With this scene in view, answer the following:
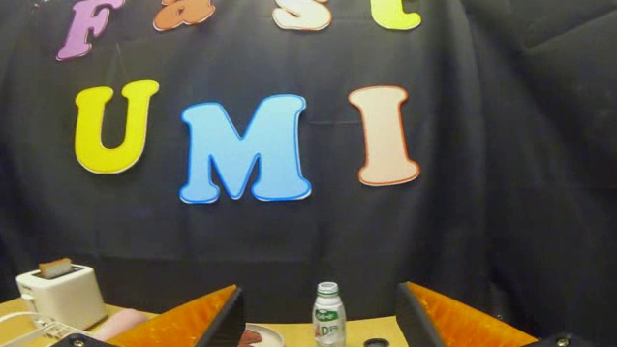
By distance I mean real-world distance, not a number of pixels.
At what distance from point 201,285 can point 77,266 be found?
1.157 feet

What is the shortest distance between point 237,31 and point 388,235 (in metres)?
0.83

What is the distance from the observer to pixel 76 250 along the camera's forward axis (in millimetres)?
767

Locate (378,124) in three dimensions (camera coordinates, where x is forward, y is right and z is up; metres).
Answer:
(0.834, 0.188, 0.151)

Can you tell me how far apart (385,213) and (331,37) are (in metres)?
0.62

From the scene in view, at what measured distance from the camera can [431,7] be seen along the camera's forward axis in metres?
0.89

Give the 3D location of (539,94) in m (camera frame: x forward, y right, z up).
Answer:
(0.597, 0.557, 0.216)

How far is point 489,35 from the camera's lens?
0.75m

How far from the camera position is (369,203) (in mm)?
805

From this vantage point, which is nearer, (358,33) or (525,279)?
(525,279)

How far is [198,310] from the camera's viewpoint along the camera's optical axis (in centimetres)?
11.7

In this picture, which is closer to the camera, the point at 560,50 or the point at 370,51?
the point at 560,50

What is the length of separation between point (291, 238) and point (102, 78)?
2.792ft

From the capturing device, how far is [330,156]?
2.711 feet

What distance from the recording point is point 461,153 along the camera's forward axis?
0.81 meters

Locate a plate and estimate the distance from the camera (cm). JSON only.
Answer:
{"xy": [260, 346], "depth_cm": 57.2}

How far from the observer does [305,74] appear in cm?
87.0
